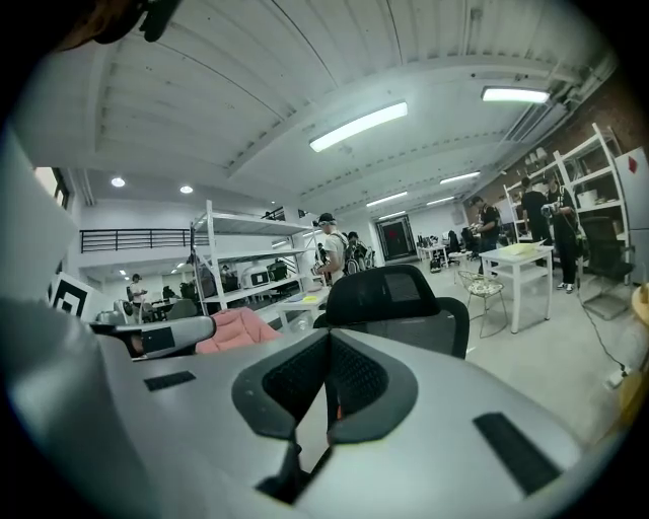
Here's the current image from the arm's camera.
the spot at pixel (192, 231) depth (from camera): 1.55m
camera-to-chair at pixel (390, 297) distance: 0.47m
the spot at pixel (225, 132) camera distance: 1.41m
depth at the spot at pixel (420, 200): 4.59m
